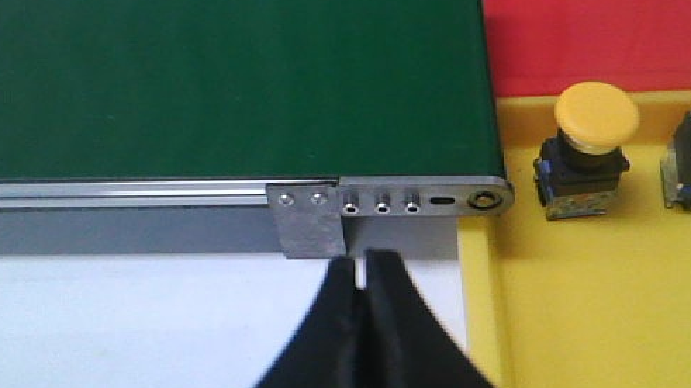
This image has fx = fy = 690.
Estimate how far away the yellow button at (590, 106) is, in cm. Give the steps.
Actual size: about 3.6 cm
Endpoints: (573, 85), (621, 144)
Size in the image = sqrt((621 - 573)^2 + (144 - 85)^2) = 76 px
Distance = focal length * actual size / size in the image = 690 * 3.6 / 76 = 32.7 cm
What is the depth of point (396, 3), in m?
0.392
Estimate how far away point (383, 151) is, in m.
0.326
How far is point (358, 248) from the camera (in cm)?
37.4
